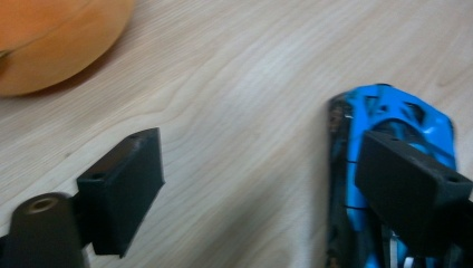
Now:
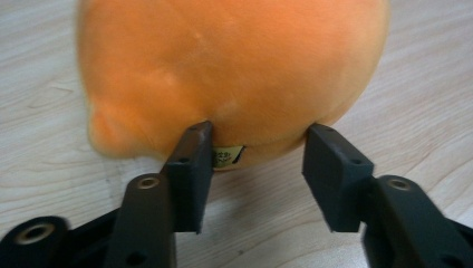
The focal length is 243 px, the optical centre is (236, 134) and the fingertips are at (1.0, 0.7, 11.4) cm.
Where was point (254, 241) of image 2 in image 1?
[80, 144]
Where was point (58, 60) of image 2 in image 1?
out of view
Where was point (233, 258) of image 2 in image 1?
[60, 161]
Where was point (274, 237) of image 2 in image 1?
[96, 136]
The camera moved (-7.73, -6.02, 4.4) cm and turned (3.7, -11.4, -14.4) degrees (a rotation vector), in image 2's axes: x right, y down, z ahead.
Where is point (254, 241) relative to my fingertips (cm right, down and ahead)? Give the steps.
In image 1: (80, 144)
Lens distortion: small
Corrected for the turn = (80, 144) rotated by (-3.7, 11.4, 14.4) degrees = (141, 128)
Parallax in x = 141 - 254 = -113 px
Pixels from centre = 141 - 236 = -95 px
Depth = (focal length * move right - pixels from centre * move ahead) / parallax = (243 * (-7.73) - (-95) * 4.4) / (-113) = (-1878.39 - (-418)) / (-113) = -1460.39 / (-113) = 12.9 cm
Right of the camera = (x - centre x) * depth / focal length = (254 - 236) * 12.9 / 243 = 1.0 cm
Down from the camera = (y - centre y) * depth / focal length = (241 - 134) * 12.9 / 243 = 5.7 cm
Offset = (right, down, depth) - fingertips = (1.0, 5.7, 12.9) - (1.0, 0.7, 11.4) = (0.0, 5.0, 1.5) cm
Would closing now pinch that exact spot? no
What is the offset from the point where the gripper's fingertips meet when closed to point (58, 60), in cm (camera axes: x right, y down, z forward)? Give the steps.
In image 1: out of view, so can't triangulate
Estimated depth ~ 19.8 cm
Right of the camera ~ -14.7 cm
Down from the camera ~ -6.1 cm
Offset = (right, down, depth) - fingertips = (-14.7, -6.1, 19.8) - (1.0, 0.7, 11.4) = (-15.7, -6.8, 8.4) cm
Would closing now pinch that exact spot? no
